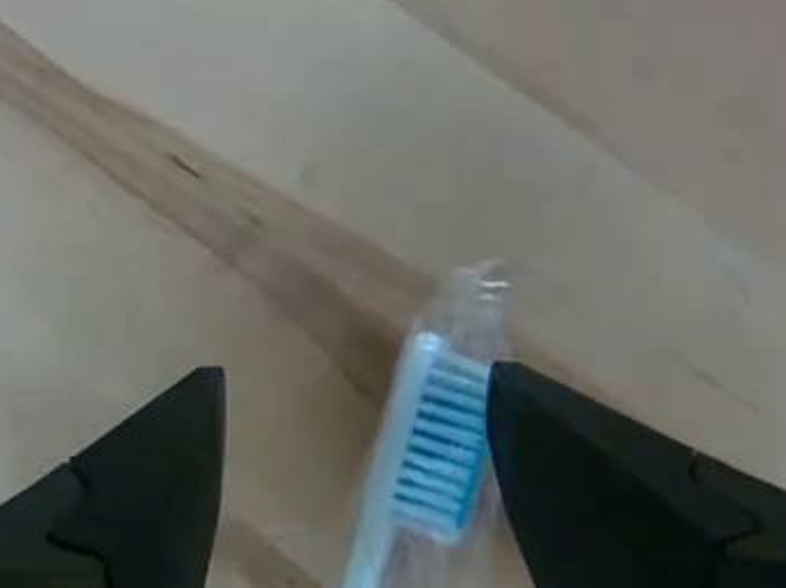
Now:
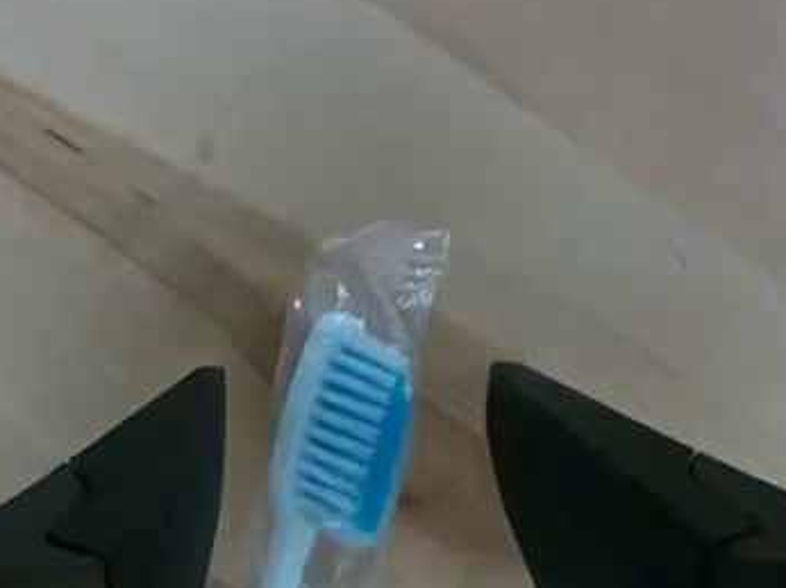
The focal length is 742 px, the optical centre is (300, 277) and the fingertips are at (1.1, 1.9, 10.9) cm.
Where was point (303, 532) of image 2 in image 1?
[390, 529]
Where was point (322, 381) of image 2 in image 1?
[421, 393]
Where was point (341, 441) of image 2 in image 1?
[440, 446]
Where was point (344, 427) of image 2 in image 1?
[442, 434]
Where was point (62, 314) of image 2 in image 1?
[172, 318]
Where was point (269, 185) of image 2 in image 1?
[365, 212]
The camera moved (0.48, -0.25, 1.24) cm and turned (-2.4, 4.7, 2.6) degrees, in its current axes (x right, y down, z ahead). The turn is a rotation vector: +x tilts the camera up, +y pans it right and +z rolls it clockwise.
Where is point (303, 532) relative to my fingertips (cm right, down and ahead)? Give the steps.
Match in image 1: (390, 529)
Lens distortion: small
With the camera's turn undone = (390, 529) rotated by (2.4, -4.7, -2.6) degrees = (338, 490)
Shift in y = 490 - 532 = -42 px
Pixels from centre = 490 - 277 = 213 px
Depth = (focal length × move down - pixels from centre × move ahead) / shift = (742 × (-0.25) - 213 × 1.24) / (-42) = (-185.5 - 264.12) / (-42) = -449.62 / (-42) = 10.7 cm
Right of the camera = (x - centre x) × depth / focal length = (303 - 300) × 10.7 / 742 = 0.0 cm
Down from the camera = (y - centre y) × depth / focal length = (532 - 277) × 10.7 / 742 = 3.7 cm
Offset = (right, down, depth) - fingertips = (0.0, 3.7, 10.7) - (1.1, 1.9, 10.9) = (-1.1, 1.8, -0.2) cm
Between the fingers? maybe
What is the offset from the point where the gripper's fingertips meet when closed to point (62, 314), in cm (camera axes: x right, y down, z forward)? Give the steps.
Match in image 1: (172, 318)
Lens distortion: small
With the camera's turn undone = (172, 318) rotated by (2.4, -4.7, -2.6) degrees = (110, 295)
Shift in x = 110 - 62 = 48 px
Pixels from centre = 110 - 300 = -190 px
Depth = (focal length × move right - pixels from centre × move ahead) / shift = (742 × 0.48 - (-190) × 1.24) / 48 = (356.16 - (-235.6)) / 48 = 591.76 / 48 = 12.3 cm
Right of the camera = (x - centre x) × depth / focal length = (62 - 300) × 12.3 / 742 = -3.9 cm
Down from the camera = (y - centre y) × depth / focal length = (314 - 277) × 12.3 / 742 = 0.6 cm
Offset = (right, down, depth) - fingertips = (-3.9, 0.6, 12.3) - (1.1, 1.9, 10.9) = (-5.0, -1.3, 1.4) cm
Between the fingers? no
